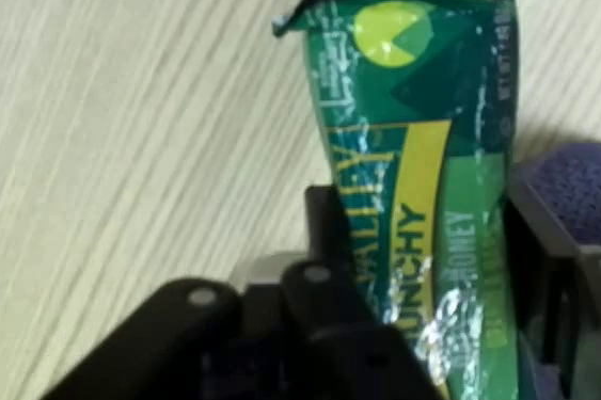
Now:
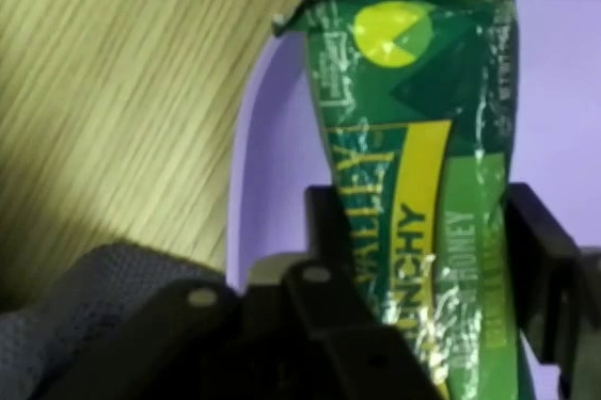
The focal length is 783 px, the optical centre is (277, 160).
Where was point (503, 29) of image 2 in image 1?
moved
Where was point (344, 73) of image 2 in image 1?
moved
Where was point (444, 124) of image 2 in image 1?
moved
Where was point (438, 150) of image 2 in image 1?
moved
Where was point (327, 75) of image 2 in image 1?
moved
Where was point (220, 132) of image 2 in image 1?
out of view
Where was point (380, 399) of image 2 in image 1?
on the gripper
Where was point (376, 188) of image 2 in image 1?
moved
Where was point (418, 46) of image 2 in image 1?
moved
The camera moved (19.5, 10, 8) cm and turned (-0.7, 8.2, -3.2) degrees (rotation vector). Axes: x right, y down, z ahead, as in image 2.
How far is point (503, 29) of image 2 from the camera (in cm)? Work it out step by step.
Same point in image 1: it moved, so can't triangulate
Depth ≈ 15.4 cm
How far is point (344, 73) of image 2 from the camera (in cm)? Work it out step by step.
Same point in image 1: it moved, so can't triangulate
Depth ≈ 15.7 cm
